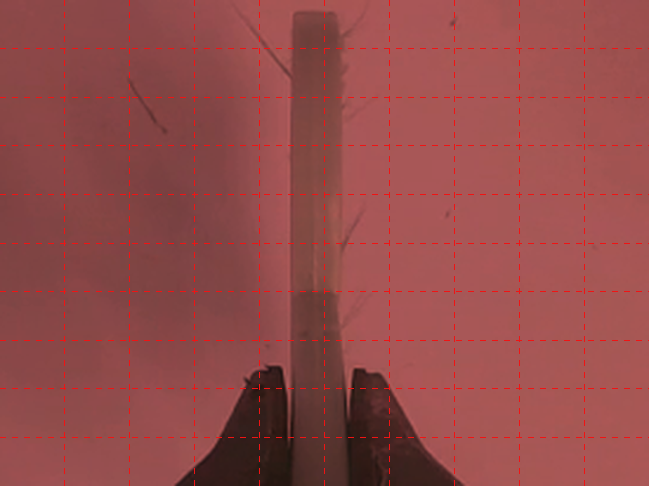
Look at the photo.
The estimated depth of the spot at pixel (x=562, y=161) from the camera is 34.3 centimeters.
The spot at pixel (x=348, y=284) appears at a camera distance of 36.1 centimeters.
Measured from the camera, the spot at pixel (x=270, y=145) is 35.9 centimeters away.
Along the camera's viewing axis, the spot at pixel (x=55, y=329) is 38.2 centimeters out.
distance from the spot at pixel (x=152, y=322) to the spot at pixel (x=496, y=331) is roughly 13.8 centimeters
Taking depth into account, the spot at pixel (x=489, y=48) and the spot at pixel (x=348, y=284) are 10.4 centimeters apart.
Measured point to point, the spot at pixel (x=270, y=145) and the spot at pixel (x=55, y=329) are 11.9 centimeters apart.
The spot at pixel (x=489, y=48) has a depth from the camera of 34.2 centimeters.
